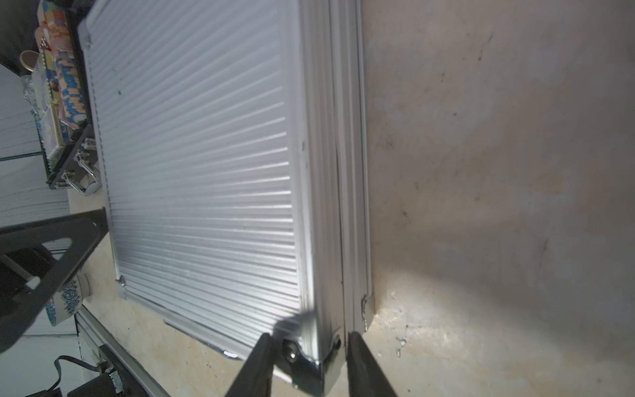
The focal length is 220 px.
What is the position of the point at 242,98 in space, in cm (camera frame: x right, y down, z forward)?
(-2.8, -4.0, 8.8)

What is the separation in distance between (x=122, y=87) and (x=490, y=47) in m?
0.198

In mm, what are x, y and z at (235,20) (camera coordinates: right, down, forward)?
(-30, -67, 86)

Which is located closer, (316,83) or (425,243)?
(316,83)

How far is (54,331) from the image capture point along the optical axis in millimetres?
477

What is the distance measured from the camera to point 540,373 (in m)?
0.094

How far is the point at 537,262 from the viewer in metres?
0.091

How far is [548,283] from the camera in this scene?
9.0 cm

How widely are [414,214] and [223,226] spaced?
0.308ft

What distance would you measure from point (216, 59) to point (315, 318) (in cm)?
10.4

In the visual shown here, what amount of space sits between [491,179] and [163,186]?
0.544ft

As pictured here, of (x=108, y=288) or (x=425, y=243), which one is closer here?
(x=425, y=243)

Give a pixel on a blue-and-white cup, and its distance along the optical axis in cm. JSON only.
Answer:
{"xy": [68, 299], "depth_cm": 45.1}

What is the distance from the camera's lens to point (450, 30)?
0.097m

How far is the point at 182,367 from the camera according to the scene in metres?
0.280

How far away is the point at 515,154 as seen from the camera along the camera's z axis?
0.090 metres

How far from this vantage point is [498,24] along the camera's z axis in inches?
3.49

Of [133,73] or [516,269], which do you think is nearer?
[516,269]
